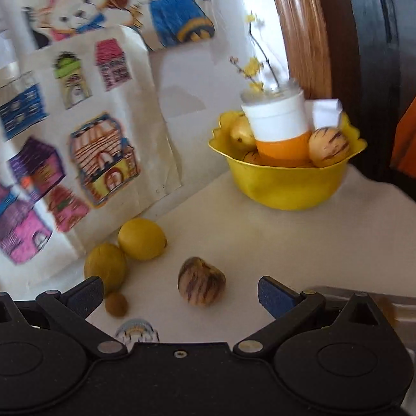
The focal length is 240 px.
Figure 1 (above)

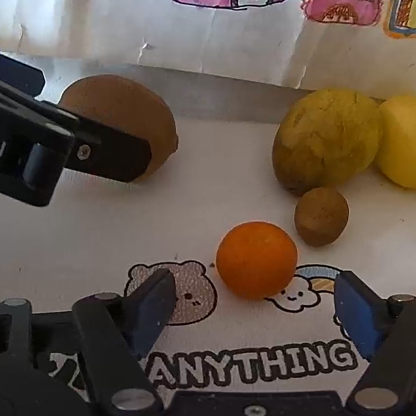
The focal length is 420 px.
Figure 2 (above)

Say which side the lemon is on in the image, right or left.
right
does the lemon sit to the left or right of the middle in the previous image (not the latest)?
left
